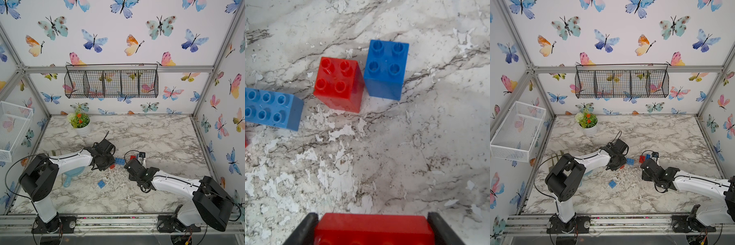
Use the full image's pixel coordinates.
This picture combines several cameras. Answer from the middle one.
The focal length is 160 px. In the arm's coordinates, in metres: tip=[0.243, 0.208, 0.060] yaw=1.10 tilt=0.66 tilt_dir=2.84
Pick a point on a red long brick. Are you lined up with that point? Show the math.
Red long brick: pixel (374, 241)
Where the gripper would land, going straight down: (369, 224)
Gap right in the image ~ 0.005 m
Gap up in the image ~ 0.004 m
Image right, in the arm's axes = (cos(yaw), sin(yaw)) = (cos(1.10), sin(1.10)) = (0.454, 0.891)
Image up, in the arm's axes = (-sin(yaw), cos(yaw)) = (-0.891, 0.454)
Move = gap right * image right + gap up * image up = 0.005 * (0.454, 0.891) + 0.004 * (-0.891, 0.454) = (-0.001, 0.006) m
Goal = tip + move = (0.243, 0.208) + (-0.001, 0.006) = (0.242, 0.214) m
Distance to move = sqrt((-0.001)**2 + 0.006**2) = 0.006 m
Lined up (within 0.02 m)? 0.006 < 0.02, so yes
